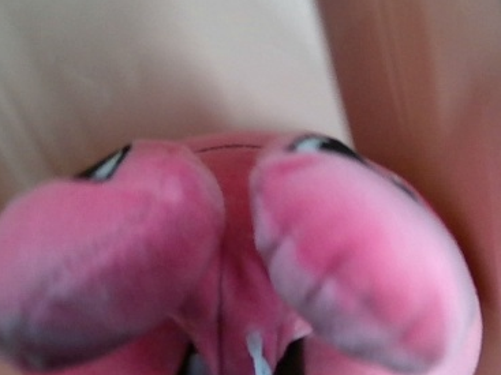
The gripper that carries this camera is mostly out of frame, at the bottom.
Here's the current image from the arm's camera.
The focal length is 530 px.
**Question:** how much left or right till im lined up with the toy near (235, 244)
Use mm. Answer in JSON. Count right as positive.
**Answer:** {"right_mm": -3}

